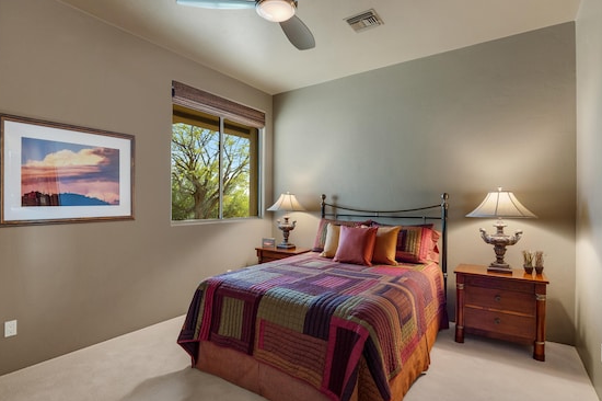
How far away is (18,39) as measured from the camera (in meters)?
2.40

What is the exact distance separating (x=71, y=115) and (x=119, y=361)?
6.82 feet

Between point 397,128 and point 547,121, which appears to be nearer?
point 547,121

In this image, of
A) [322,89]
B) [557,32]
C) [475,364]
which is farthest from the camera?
[322,89]

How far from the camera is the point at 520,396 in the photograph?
2067 millimetres

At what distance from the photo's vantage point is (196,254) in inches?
147

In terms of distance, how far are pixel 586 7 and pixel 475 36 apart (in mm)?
826

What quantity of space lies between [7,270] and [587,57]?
15.5ft

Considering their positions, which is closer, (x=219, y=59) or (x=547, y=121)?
(x=547, y=121)

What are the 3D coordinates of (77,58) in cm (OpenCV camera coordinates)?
(-192, -121, 272)

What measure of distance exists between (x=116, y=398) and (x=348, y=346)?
1.58 meters

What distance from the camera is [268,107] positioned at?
15.8 ft

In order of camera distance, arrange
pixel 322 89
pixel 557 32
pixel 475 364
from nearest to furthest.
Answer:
pixel 475 364, pixel 557 32, pixel 322 89

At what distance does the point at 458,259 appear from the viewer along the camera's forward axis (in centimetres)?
335

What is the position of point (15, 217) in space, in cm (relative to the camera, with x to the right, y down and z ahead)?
(-215, 13, 237)

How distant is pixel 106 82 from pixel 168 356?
2.50 m

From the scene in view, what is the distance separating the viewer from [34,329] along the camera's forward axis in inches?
96.4

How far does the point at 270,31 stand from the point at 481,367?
341 centimetres

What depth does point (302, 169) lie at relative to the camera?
4565 mm

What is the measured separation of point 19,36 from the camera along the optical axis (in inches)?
94.8

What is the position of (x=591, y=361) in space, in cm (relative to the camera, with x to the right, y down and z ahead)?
(206, 114, 224)

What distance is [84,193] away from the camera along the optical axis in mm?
2768

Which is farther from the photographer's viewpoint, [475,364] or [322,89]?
[322,89]
